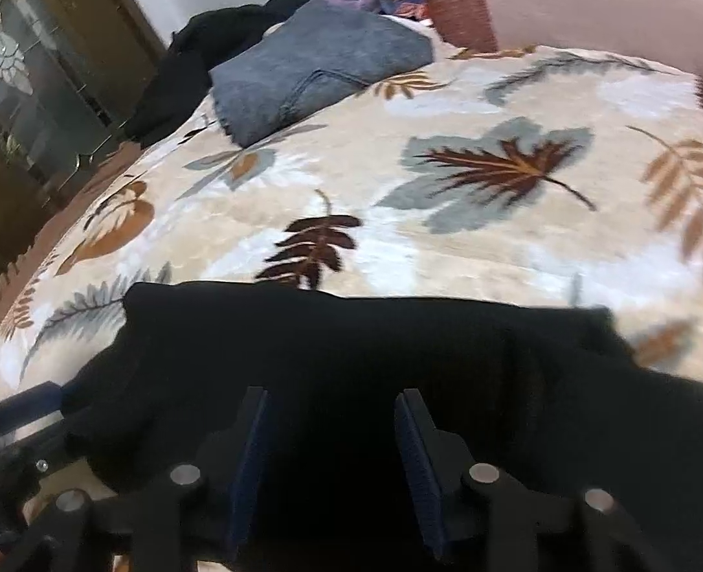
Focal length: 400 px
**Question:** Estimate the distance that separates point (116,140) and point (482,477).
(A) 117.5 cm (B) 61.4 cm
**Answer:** A

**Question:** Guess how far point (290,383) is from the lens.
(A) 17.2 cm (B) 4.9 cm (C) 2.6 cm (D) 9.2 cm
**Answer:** A

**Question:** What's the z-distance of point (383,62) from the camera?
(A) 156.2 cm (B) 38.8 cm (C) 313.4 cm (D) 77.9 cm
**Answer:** B

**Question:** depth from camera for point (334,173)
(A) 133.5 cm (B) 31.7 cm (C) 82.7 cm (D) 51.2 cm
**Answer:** B

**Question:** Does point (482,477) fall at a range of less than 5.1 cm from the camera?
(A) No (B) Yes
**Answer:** A

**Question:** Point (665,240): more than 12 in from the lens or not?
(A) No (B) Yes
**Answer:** A

